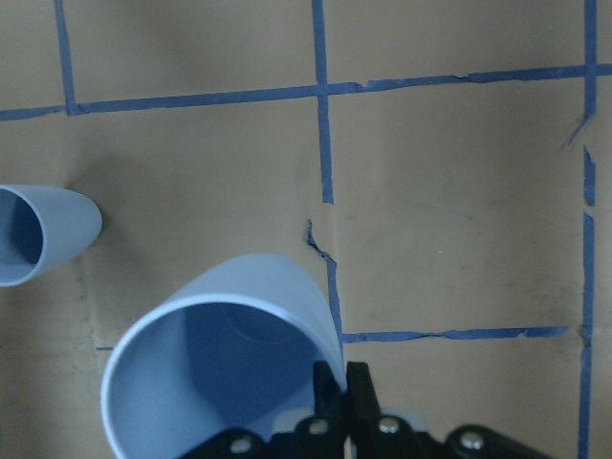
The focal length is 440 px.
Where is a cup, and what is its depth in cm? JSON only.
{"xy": [50, 224], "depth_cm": 34.2}
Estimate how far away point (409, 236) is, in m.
0.415
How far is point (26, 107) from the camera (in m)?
0.424
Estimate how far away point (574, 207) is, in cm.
40.0
